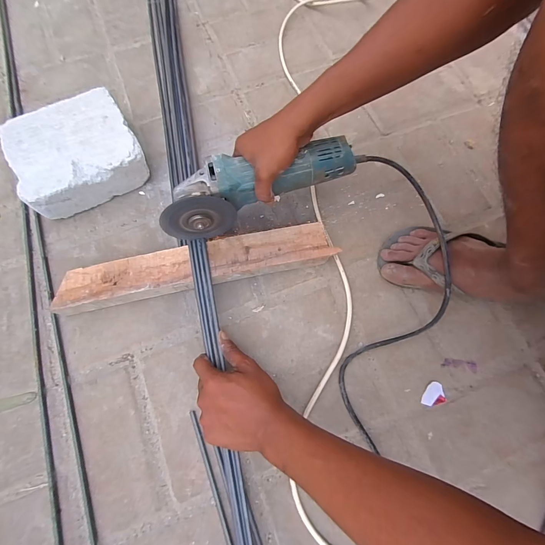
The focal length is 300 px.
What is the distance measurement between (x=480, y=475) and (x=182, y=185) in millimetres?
551

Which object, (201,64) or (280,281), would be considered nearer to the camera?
(280,281)

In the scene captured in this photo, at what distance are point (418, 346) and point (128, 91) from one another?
720 mm

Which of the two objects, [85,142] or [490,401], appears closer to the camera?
[490,401]

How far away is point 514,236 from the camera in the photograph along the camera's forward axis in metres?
0.332

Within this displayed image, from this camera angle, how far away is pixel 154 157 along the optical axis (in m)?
0.564

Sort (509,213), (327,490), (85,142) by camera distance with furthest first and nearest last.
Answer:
(85,142), (509,213), (327,490)

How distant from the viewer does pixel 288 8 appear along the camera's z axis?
69.1 cm

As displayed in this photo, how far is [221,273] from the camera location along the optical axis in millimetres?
442

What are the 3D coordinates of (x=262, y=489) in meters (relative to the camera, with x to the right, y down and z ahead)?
(-0.013, 0.285, 0.397)

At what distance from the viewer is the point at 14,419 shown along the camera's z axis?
0.416 metres

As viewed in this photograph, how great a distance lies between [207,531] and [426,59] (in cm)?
59.7

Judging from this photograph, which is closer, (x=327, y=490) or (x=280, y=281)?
(x=327, y=490)

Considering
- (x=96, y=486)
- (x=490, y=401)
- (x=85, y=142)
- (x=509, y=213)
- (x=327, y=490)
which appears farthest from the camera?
(x=85, y=142)

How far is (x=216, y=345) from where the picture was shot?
1.316ft

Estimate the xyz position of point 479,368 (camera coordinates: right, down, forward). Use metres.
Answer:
(0.304, 0.140, 0.445)

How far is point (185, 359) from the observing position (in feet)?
1.459

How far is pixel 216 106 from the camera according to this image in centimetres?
60.3

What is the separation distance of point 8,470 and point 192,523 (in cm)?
25.1

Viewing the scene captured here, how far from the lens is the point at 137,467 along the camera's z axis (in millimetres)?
400

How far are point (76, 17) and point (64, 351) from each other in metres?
0.765

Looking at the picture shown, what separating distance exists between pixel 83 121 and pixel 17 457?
49.9 cm

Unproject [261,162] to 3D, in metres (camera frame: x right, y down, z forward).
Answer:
(-0.014, -0.137, 0.378)
